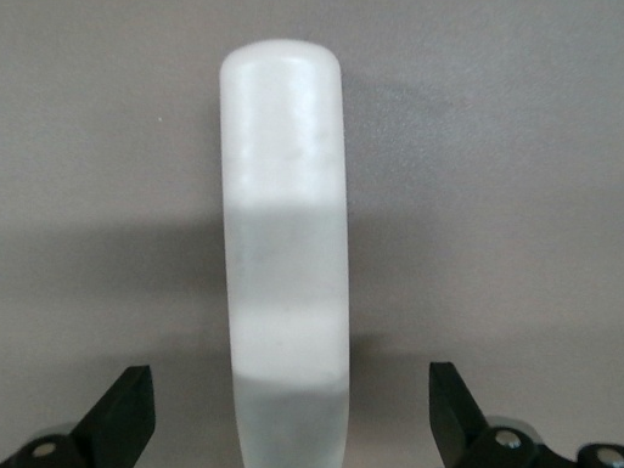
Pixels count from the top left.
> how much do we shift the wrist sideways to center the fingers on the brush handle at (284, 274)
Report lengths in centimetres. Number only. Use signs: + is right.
-0.1
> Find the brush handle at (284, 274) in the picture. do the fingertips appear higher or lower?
lower
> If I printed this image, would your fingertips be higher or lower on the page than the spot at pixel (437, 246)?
lower
